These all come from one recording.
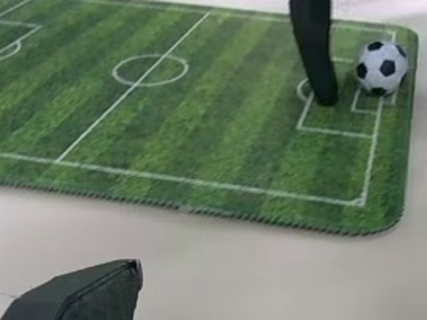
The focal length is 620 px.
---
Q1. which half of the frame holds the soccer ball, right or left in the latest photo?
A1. right

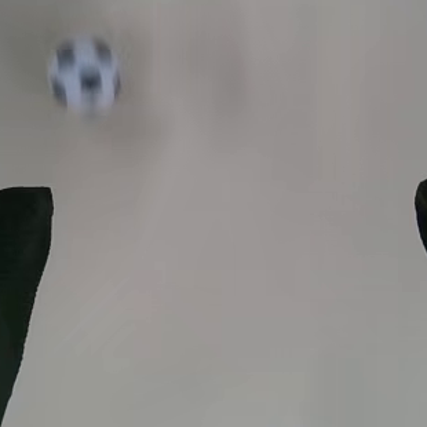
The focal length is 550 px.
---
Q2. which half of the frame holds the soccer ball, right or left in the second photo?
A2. left

